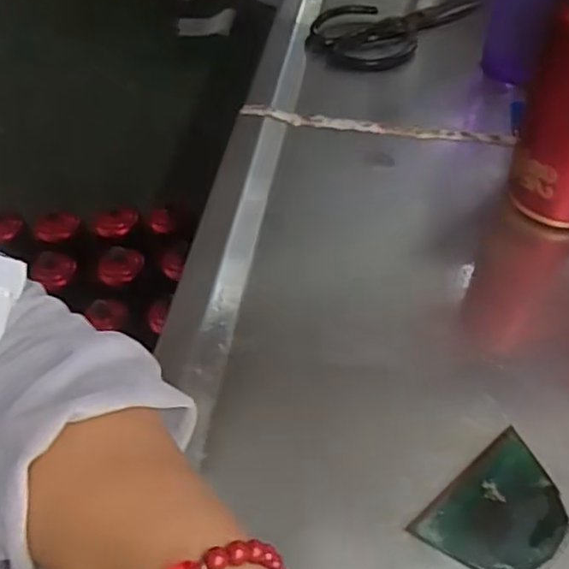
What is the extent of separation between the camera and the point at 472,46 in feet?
2.205

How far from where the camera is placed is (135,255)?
1044 millimetres

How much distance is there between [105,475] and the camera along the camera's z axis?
0.248m

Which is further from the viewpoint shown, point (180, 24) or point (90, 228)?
point (180, 24)

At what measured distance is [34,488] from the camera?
0.261 m

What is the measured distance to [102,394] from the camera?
27.2 centimetres

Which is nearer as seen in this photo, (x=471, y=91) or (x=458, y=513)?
(x=458, y=513)

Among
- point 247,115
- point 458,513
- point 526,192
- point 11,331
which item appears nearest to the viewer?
point 11,331

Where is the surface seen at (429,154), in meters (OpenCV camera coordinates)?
(0.126, -0.113, 0.559)

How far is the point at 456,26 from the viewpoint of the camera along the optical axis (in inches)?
26.92

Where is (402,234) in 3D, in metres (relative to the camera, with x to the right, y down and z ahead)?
(0.109, -0.046, 0.593)

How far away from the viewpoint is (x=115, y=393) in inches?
10.84

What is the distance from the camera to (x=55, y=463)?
0.258 m

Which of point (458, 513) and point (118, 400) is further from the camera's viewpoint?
point (458, 513)

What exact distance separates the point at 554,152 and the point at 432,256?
193mm

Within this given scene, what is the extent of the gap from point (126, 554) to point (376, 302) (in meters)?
0.482

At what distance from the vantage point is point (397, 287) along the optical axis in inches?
25.88

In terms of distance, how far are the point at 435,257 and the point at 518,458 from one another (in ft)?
0.986

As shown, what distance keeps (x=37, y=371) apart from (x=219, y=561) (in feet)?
0.396

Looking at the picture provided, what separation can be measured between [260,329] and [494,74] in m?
0.357

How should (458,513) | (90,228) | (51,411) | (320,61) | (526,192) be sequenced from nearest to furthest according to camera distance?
(51,411) → (458,513) → (526,192) → (320,61) → (90,228)

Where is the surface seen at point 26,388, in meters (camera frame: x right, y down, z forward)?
(-0.105, 0.042, 0.268)
